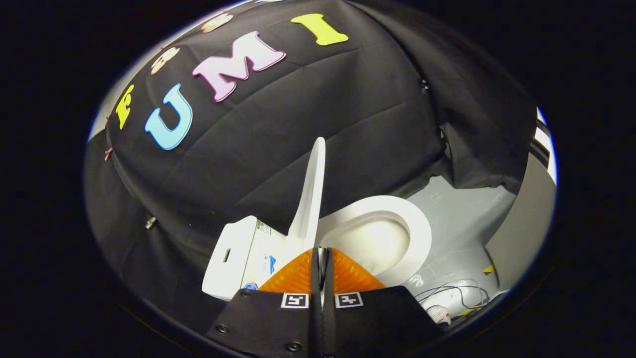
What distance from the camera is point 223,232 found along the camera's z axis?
0.531 metres

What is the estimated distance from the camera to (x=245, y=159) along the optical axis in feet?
2.116

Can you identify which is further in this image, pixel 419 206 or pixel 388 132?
pixel 419 206

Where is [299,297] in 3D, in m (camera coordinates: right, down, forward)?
(-0.012, 0.066, 0.065)

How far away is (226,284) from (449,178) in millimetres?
1243

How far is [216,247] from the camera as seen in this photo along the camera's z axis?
18.24 inches

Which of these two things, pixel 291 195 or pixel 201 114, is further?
pixel 291 195

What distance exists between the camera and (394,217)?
44.6 cm

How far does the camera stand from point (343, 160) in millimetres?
736

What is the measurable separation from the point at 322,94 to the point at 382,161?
0.465 meters

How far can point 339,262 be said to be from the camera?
0.109 m

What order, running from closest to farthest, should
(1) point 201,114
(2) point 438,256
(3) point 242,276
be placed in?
(3) point 242,276 → (1) point 201,114 → (2) point 438,256

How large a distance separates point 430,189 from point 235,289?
1.088 metres

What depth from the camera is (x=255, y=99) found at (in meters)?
0.521

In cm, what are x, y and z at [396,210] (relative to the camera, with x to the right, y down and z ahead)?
(22.0, 8.3, 43.9)

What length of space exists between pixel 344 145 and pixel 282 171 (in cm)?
30.3

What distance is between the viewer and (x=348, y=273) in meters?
0.094
